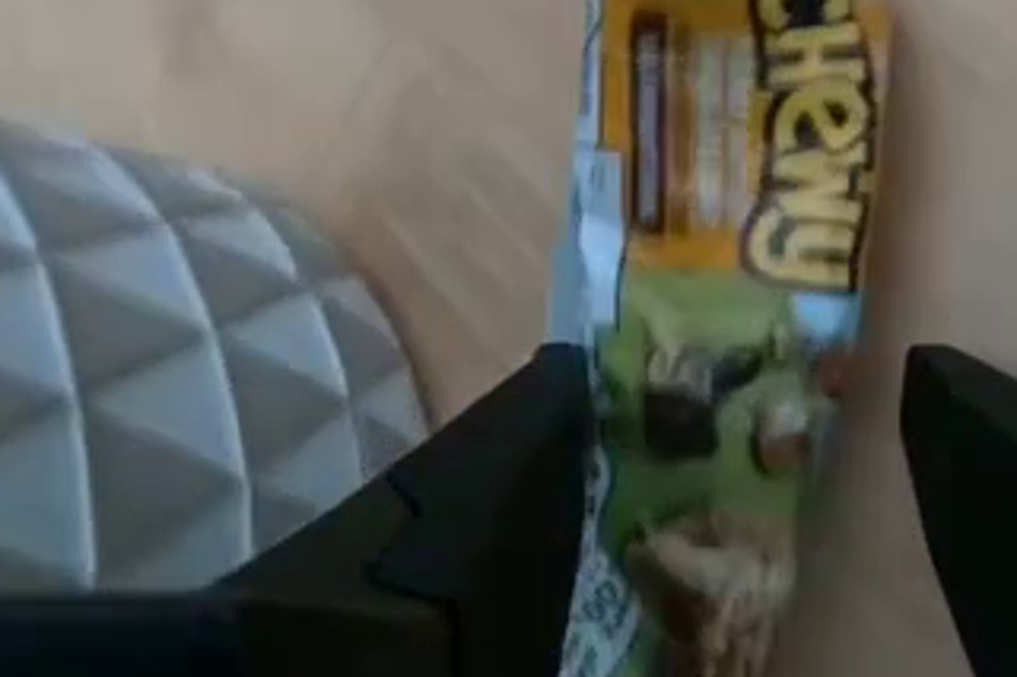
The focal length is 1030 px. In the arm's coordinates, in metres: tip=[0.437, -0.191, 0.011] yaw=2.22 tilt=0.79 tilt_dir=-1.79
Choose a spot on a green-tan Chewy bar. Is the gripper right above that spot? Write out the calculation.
Green-tan Chewy bar: at (726, 236)
Going straight down, the gripper lands at: (745, 382)
Offset right in the picture ≈ 0.000 m
Offset up in the picture ≈ 0.015 m
Picture right, in the arm's axes = (cos(yaw), sin(yaw)) = (cos(2.22), sin(2.22)) = (-0.605, 0.797)
Picture up, in the arm's axes = (-sin(yaw), cos(yaw)) = (-0.797, -0.605)
Move = offset right * picture right + offset up * picture up = 0.000 * (-0.605, 0.797) + 0.015 * (-0.797, -0.605) = (-0.012, -0.009) m
New position = tip + move = (0.437, -0.191) + (-0.012, -0.009) = (0.425, -0.200) m
Distance to move = sqrt((-0.012)^2 + (-0.009)^2) = 0.015 m
Lined up (within 0.02 m)? 0.015 < 0.02, so yes
